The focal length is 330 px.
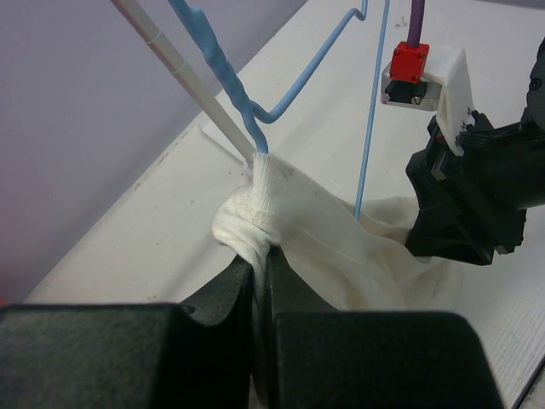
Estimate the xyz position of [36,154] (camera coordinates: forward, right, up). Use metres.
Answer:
(0.570, -0.420, 0.091)

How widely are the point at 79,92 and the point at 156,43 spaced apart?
12.01 inches

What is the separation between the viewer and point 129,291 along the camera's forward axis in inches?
22.90

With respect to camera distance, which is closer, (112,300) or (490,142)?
(490,142)

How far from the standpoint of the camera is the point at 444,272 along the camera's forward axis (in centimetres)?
40.2

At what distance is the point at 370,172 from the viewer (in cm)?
53.4

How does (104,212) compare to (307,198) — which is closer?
(307,198)

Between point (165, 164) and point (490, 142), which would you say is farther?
point (165, 164)

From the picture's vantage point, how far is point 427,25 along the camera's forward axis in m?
0.64

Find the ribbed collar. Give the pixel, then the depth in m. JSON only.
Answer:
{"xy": [271, 183], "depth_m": 0.131}

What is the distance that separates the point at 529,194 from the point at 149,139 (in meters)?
0.68

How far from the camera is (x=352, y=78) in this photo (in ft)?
2.09

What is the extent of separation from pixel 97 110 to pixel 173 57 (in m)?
0.32

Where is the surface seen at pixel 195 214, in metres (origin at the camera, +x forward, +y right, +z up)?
(0.611, -0.152, -0.013)

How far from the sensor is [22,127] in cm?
53.6

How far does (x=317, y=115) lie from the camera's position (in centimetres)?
62.3

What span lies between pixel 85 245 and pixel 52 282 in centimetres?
9.3

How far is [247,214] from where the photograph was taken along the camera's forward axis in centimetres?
13.0
